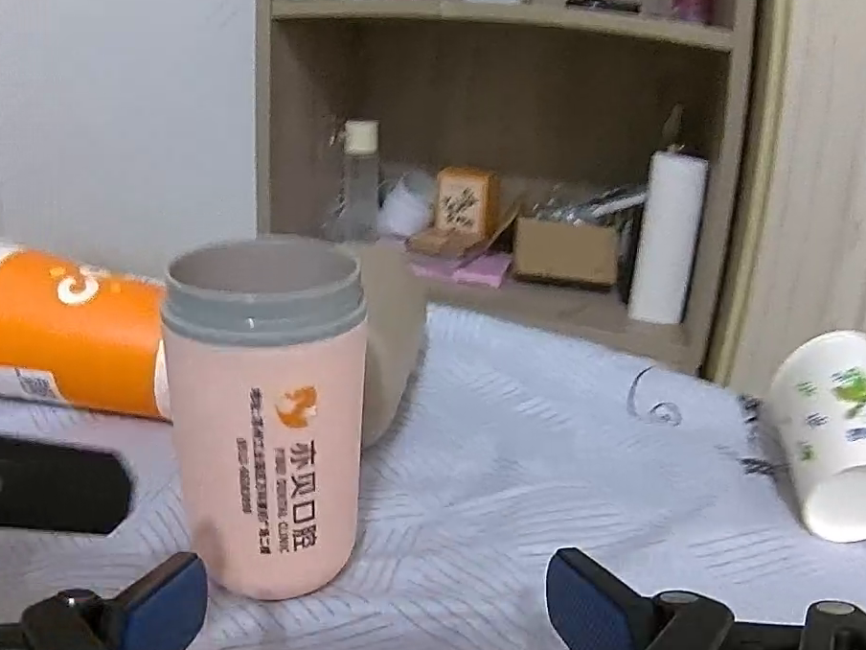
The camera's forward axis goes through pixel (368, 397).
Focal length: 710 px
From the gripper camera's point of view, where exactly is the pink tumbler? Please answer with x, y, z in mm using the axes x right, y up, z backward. (-30, 18, -186)
